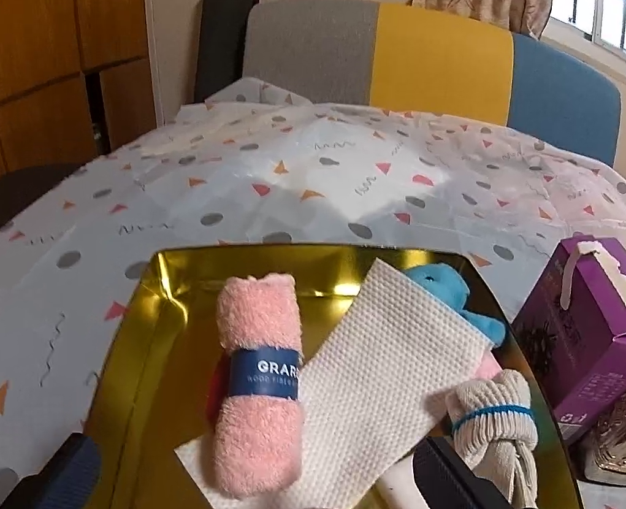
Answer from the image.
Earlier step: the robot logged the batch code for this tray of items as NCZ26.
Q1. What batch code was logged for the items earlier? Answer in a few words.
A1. Batch code NCZ26

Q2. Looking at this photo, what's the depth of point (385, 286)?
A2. 0.249 m.

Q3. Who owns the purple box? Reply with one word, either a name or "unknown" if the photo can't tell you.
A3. Unknown

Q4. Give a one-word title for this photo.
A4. Tabletop

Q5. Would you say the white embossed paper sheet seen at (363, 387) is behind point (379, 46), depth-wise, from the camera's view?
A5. No.

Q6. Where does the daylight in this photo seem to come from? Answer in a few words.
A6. The window at upper right

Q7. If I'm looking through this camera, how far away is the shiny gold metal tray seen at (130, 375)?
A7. 0.232 m.

